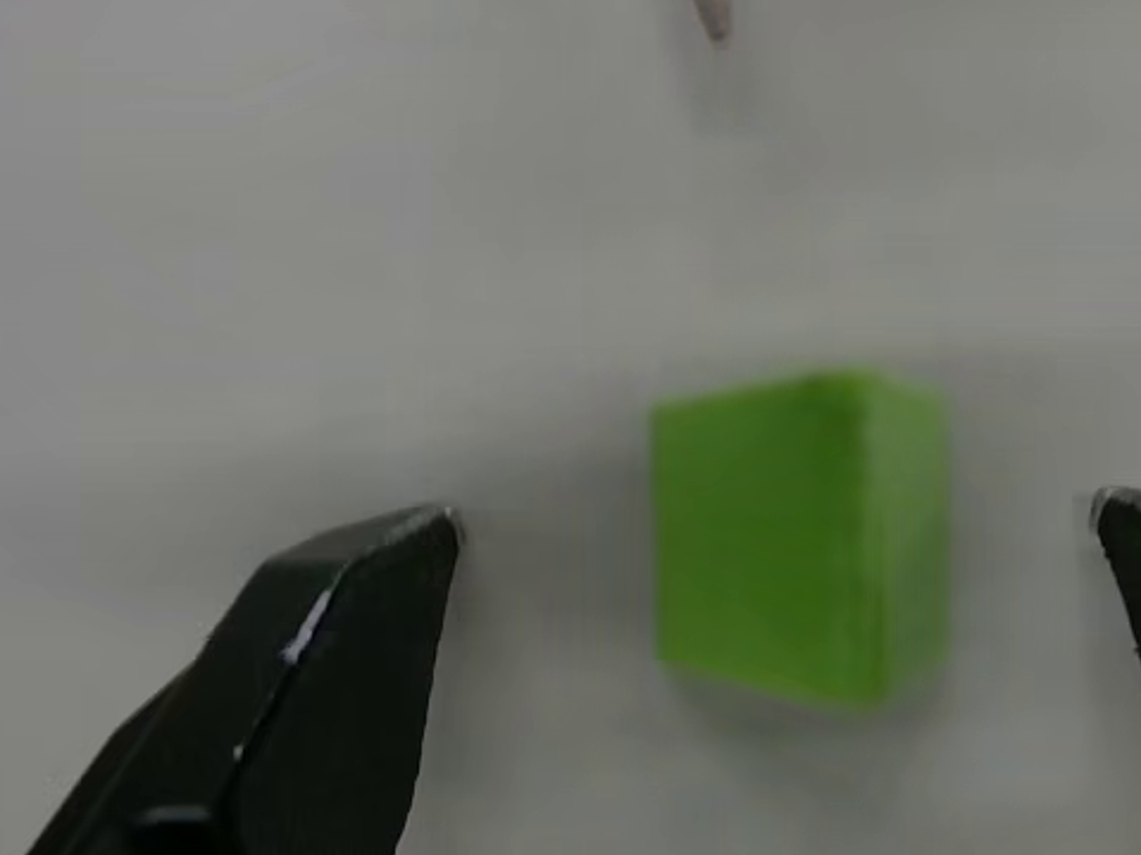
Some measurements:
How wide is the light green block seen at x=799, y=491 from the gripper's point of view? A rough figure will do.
about 3 centimeters
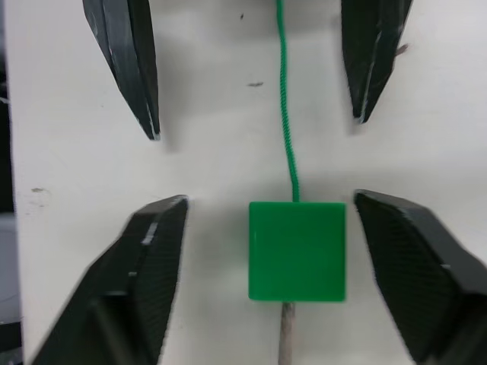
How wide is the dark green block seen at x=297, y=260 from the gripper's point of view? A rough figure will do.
about 3 centimeters
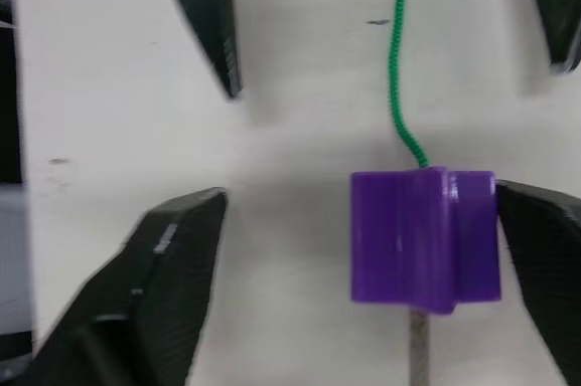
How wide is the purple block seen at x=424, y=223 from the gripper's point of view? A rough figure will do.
about 3 centimeters
